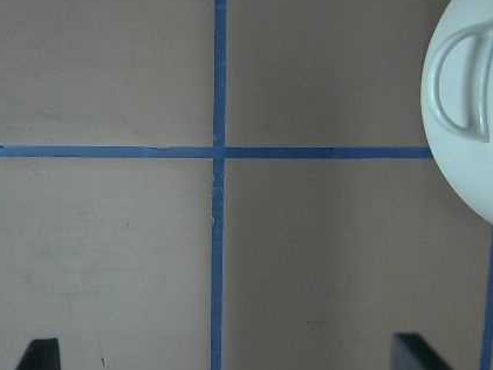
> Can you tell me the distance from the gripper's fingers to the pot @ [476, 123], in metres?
0.256 m
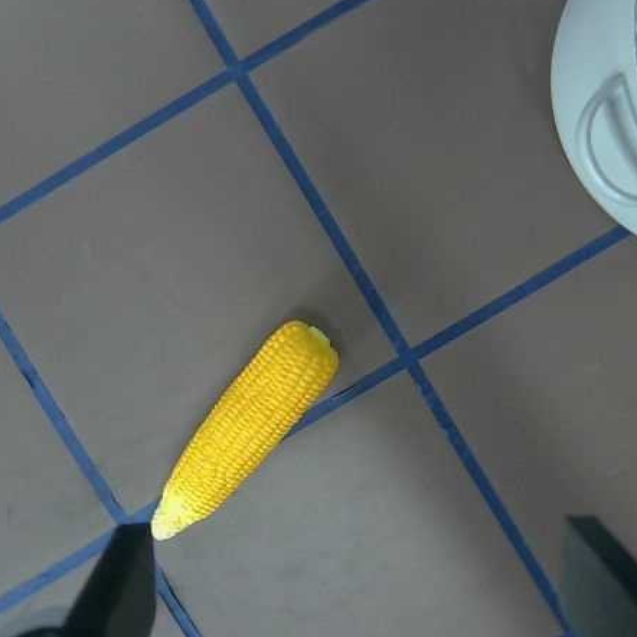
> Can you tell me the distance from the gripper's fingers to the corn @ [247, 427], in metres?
0.282 m
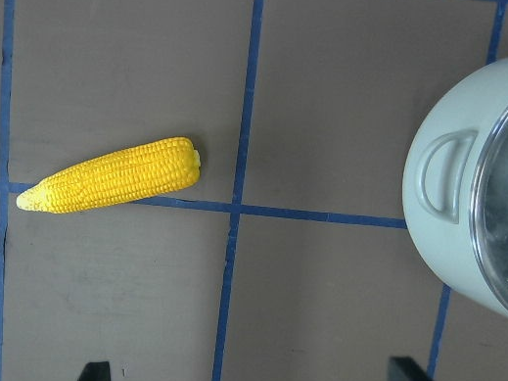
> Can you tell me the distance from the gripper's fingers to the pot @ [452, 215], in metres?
0.266 m
